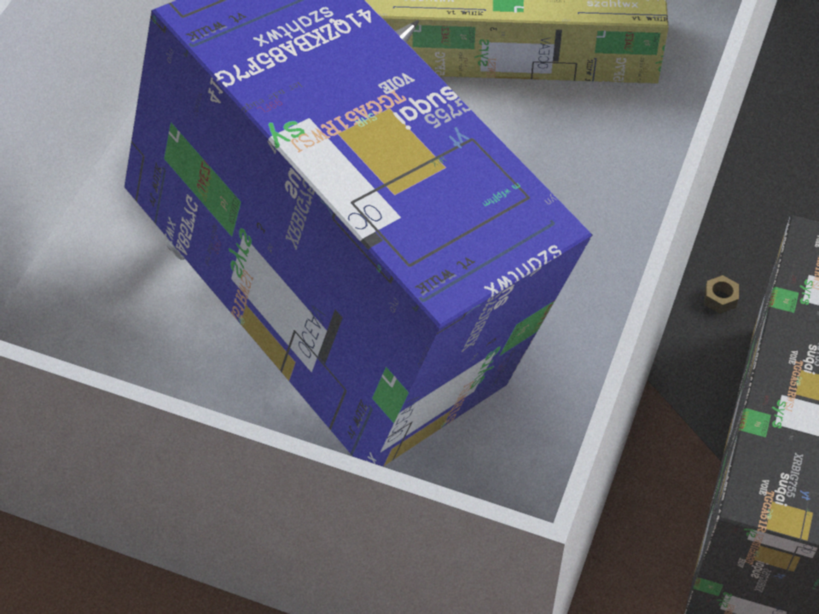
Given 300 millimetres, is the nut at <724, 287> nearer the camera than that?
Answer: no
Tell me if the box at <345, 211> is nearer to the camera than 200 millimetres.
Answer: no
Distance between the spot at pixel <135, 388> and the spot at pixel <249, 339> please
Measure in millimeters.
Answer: approx. 154 millimetres
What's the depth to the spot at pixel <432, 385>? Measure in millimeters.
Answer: approx. 481 millimetres
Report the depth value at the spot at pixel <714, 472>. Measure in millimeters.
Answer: approx. 577 millimetres
